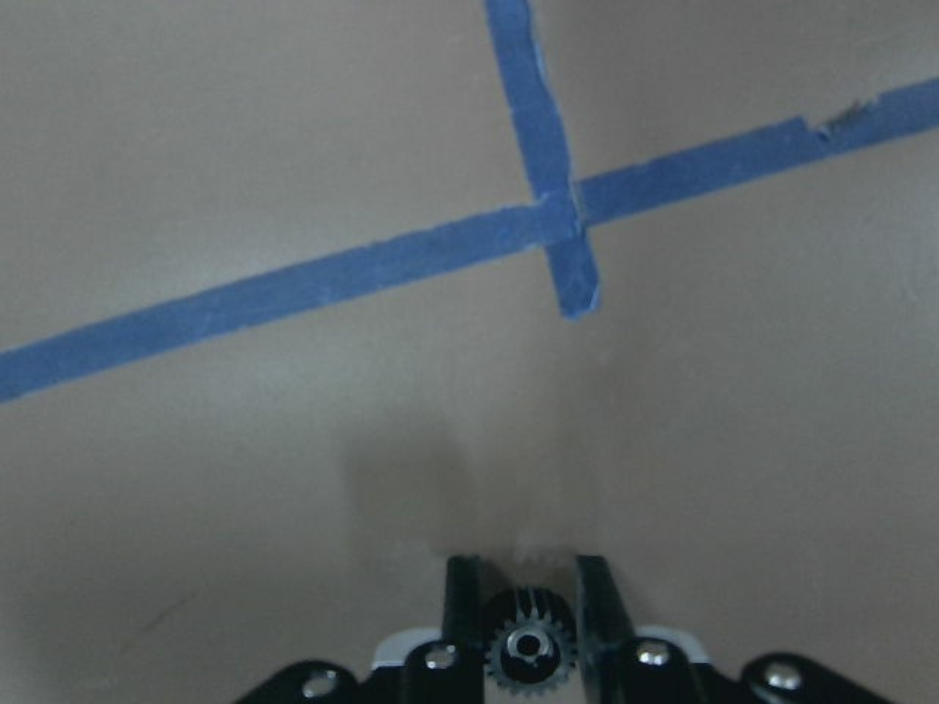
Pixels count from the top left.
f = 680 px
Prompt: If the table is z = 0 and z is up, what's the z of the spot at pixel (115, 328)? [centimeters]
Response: 0.0

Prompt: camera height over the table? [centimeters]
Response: 14.6

